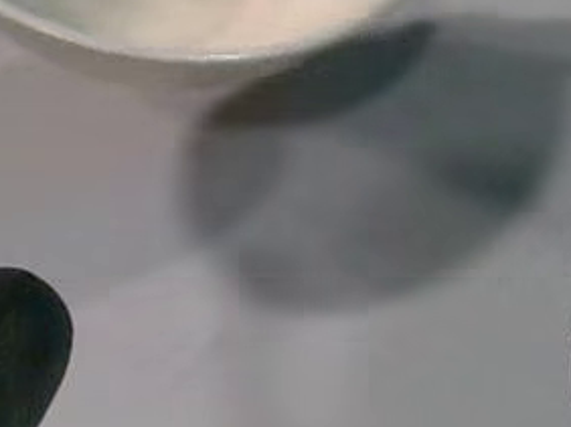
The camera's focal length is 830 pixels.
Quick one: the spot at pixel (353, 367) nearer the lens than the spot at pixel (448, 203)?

yes

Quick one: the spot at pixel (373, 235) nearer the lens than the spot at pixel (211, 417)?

no

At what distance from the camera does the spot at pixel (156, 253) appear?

The depth is 31.0 cm.

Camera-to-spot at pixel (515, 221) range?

Somewhere near 31.8 cm.

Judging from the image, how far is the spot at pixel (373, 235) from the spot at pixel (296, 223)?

Approximately 3.0 cm.

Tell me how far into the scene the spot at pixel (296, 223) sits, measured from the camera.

Looks like 31.8 cm.

